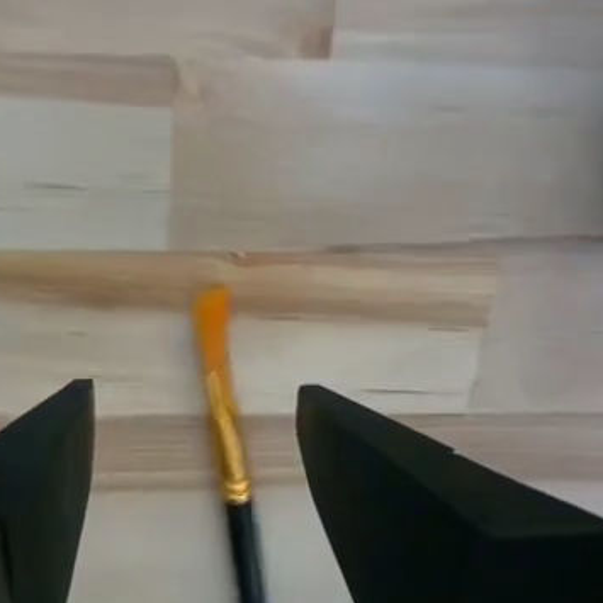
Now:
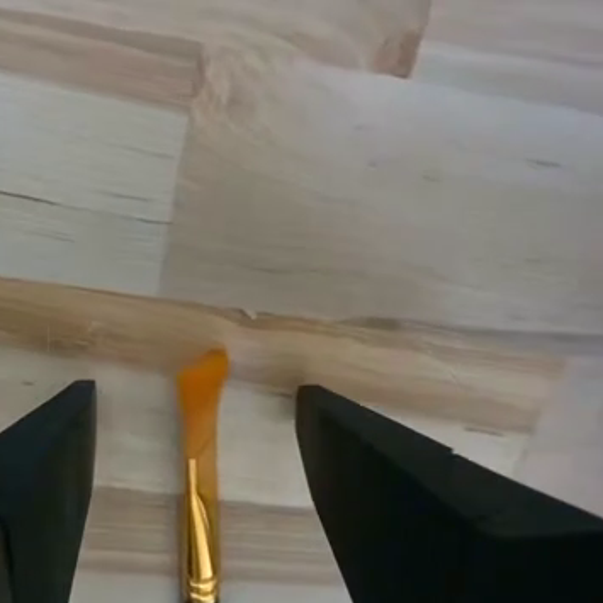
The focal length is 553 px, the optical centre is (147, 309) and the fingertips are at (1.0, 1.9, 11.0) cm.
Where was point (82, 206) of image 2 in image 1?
[104, 188]
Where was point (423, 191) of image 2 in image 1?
[357, 142]
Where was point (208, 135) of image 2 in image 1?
[189, 121]
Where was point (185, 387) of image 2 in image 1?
[199, 322]
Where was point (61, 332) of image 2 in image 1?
[99, 288]
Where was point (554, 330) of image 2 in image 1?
[484, 237]
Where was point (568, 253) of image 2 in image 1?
[480, 175]
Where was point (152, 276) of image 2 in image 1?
[161, 234]
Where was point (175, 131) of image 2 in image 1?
[165, 122]
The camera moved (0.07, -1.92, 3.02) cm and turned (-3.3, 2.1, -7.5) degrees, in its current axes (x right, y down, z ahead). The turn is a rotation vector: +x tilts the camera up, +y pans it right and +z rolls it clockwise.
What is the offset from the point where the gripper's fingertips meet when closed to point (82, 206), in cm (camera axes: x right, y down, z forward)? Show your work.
In image 1: (104, 188)
Lens distortion: small
Corrected for the turn = (104, 188) rotated by (3.3, -2.1, 7.5) degrees = (101, 148)
Disparity in y = 148 - 206 = -58 px
Pixels from centre = 148 - 309 = -161 px
Depth = (focal length · move down - pixels from centre · move ahead) / disparity = (553 · (-1.92) - (-161) · 3.02) / (-58) = (-1061.76 - (-486.22)) / (-58) = -575.54 / (-58) = 9.9 cm
Right of the camera = (x - centre x) · depth / focal length = (82 - 147) · 9.9 / 553 = -1.2 cm
Down from the camera = (y - centre y) · depth / focal length = (206 - 309) · 9.9 / 553 = -1.8 cm
Offset = (right, down, depth) - fingertips = (-1.2, -1.8, 9.9) - (1.0, 1.9, 11.0) = (-2.2, -3.7, -1.1) cm
Between the fingers? no
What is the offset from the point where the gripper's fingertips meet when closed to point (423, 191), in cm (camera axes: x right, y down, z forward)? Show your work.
In image 1: (357, 142)
Lens distortion: small
Corrected for the turn = (357, 142) rotated by (3.3, -2.1, 7.5) degrees = (360, 137)
Disparity in x = 360 - 423 = -63 px
Pixels from centre = 360 - 147 = 213 px
Depth = (focal length · move right - pixels from centre · move ahead) / disparity = (553 · 0.07 - 213 · 3.02) / (-63) = (38.71 - 643.26) / (-63) = -604.55 / (-63) = 9.6 cm
Right of the camera = (x - centre x) · depth / focal length = (423 - 147) · 9.6 / 553 = 4.8 cm
Down from the camera = (y - centre y) · depth / focal length = (191 - 309) · 9.6 / 553 = -2.0 cm
Offset = (right, down, depth) - fingertips = (4.8, -2.0, 9.6) - (1.0, 1.9, 11.0) = (3.8, -3.9, -1.4) cm
Between the fingers? no
